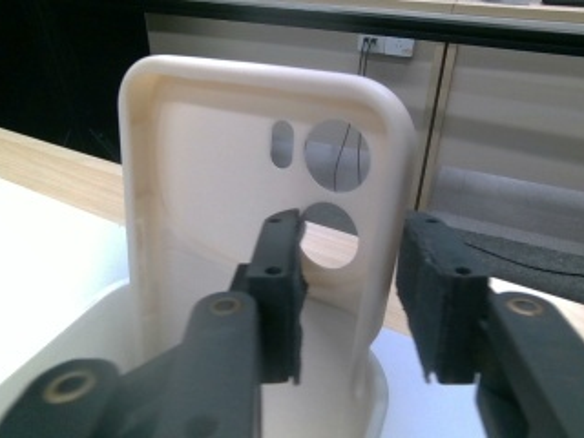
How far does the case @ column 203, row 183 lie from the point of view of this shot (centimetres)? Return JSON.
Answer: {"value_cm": 11.8}
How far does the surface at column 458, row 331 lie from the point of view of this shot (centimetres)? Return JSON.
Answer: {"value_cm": 7.2}
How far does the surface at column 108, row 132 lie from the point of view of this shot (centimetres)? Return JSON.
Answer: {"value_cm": 146.2}
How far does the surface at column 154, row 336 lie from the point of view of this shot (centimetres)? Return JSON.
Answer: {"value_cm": 13.7}
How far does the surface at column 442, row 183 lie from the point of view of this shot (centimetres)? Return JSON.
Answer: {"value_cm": 139.3}
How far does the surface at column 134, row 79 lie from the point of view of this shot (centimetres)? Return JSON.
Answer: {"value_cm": 10.8}
